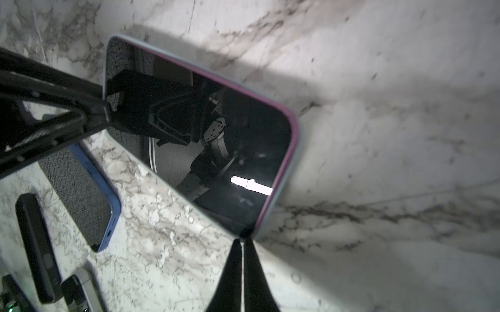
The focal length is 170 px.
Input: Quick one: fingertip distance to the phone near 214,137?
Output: 6.0 cm
